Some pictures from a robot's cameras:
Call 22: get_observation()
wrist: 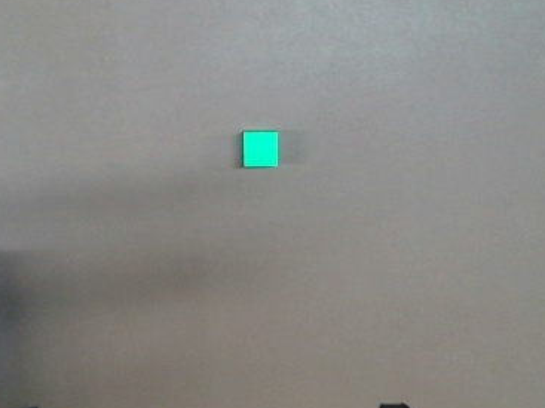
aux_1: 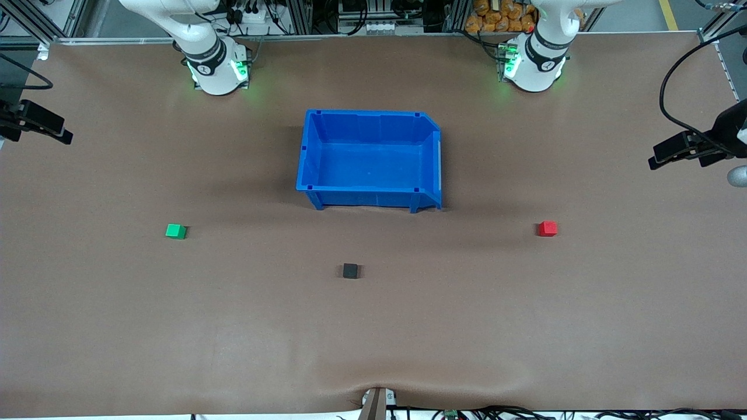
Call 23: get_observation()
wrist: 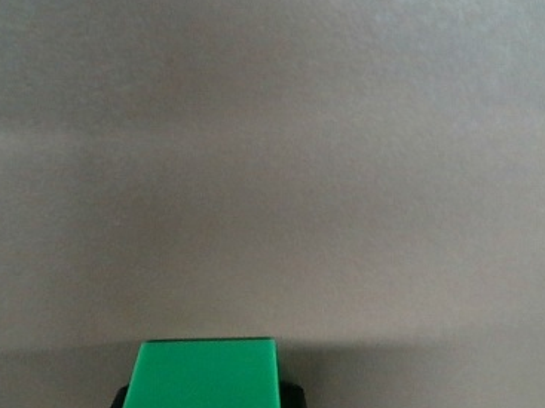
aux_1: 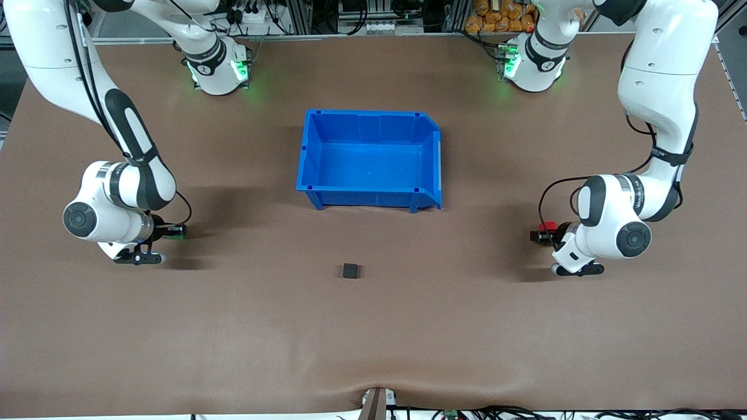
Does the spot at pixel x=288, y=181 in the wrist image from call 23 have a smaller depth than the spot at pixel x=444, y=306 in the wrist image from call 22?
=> Yes
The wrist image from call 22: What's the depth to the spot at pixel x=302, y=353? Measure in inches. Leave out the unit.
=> 26.2
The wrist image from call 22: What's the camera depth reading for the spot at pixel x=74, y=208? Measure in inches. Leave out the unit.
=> 24.7
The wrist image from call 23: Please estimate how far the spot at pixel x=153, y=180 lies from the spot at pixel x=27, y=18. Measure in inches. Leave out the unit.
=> 1.7
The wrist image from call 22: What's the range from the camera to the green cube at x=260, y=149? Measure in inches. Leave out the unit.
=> 23.3
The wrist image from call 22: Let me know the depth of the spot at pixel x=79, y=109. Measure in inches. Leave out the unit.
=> 23.8
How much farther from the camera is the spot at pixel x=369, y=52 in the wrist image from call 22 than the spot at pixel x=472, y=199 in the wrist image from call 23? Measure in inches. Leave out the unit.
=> 18.2
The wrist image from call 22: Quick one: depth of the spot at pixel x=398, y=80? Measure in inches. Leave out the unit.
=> 23.6
